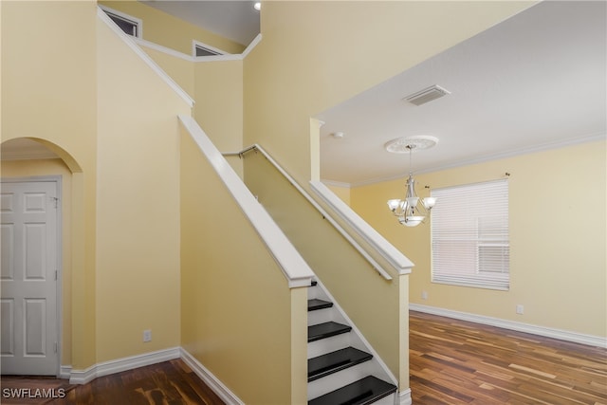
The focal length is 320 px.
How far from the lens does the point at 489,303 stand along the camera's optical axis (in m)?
4.73

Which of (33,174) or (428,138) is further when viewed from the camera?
(428,138)

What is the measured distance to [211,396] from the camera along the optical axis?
102 inches

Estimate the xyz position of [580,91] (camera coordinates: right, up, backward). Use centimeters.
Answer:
(229, 91, -263)

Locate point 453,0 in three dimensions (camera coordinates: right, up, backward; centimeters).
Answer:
(97, 131, -207)

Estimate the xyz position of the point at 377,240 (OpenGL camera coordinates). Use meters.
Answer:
(0.64, -0.33, -2.75)

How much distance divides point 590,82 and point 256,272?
291 cm

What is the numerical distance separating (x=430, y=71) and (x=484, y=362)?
2.94 metres

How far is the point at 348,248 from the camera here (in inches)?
118

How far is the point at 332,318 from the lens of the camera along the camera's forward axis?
3.04m

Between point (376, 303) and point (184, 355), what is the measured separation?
6.78ft

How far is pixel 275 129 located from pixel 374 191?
3.35 m

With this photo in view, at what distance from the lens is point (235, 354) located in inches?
94.4

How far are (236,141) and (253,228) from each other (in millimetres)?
2755

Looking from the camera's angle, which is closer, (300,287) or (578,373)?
(300,287)

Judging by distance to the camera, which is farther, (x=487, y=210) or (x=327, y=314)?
(x=487, y=210)

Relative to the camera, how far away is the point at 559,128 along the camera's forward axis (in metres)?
3.60

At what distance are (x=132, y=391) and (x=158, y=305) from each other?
82 cm

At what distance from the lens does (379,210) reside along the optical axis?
650cm

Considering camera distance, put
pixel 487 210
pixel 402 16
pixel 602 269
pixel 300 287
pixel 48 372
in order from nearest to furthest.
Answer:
pixel 300 287 < pixel 402 16 < pixel 48 372 < pixel 602 269 < pixel 487 210

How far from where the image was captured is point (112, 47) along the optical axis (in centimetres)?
320

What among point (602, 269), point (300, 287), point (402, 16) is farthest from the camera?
point (602, 269)

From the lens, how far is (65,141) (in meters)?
2.77
